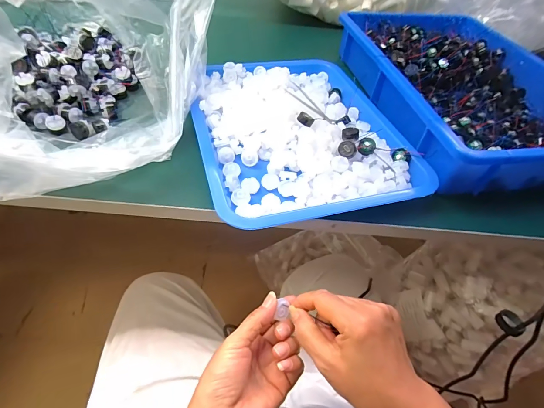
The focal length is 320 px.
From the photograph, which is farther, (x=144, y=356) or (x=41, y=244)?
(x=41, y=244)

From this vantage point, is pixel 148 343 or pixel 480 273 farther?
pixel 480 273

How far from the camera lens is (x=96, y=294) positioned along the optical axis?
1010mm

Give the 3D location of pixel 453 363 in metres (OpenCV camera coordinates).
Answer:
(0.351, 0.308, 0.611)

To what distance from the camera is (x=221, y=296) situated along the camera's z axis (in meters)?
1.162

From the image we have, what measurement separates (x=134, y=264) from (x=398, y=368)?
46.70 inches

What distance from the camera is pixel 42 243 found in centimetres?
118.0

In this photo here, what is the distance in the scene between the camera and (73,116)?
414 mm

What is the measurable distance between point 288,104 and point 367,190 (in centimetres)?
16.9

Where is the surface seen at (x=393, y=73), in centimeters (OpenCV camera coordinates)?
(16.9, -18.1, 44.1)

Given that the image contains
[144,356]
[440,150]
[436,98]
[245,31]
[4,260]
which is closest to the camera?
[440,150]

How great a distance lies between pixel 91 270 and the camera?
1232 millimetres

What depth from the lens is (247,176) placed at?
1.264 ft

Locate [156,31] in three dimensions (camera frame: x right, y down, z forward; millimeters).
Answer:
(-170, -255, 468)

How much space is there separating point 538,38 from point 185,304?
778mm

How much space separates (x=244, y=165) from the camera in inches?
15.36

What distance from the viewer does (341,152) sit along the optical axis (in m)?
0.389

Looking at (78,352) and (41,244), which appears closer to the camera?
(78,352)

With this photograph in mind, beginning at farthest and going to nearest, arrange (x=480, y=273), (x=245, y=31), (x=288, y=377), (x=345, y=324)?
1. (x=245, y=31)
2. (x=480, y=273)
3. (x=288, y=377)
4. (x=345, y=324)

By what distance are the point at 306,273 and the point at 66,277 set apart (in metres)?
1.033

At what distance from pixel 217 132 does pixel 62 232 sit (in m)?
1.104

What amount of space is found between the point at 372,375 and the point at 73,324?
0.980 m

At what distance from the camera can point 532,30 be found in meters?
0.575
